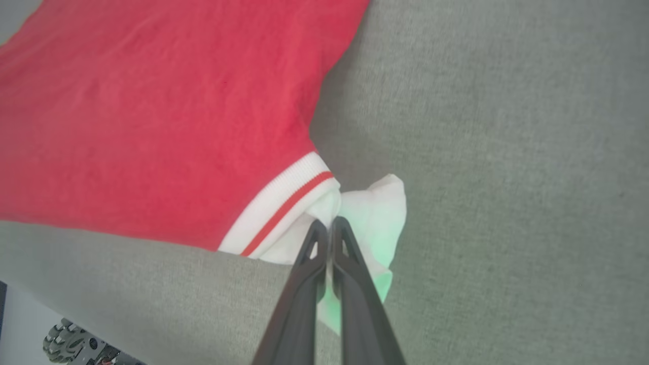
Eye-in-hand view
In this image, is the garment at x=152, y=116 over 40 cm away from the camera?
No
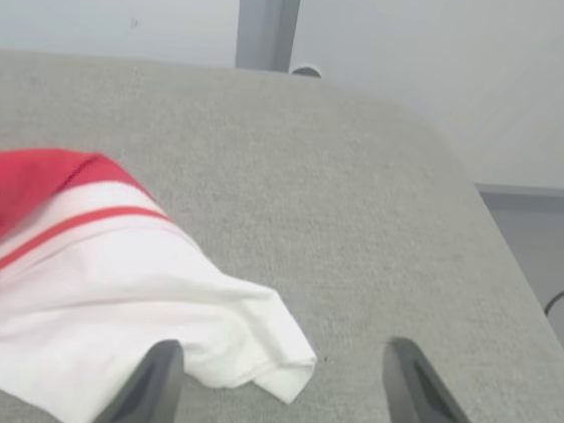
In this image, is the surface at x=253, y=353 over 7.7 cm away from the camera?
Yes
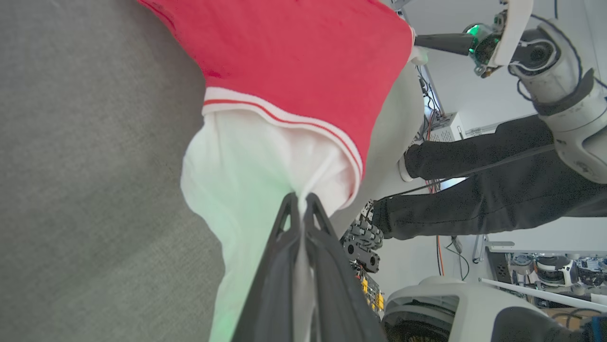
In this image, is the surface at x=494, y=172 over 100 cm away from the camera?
No
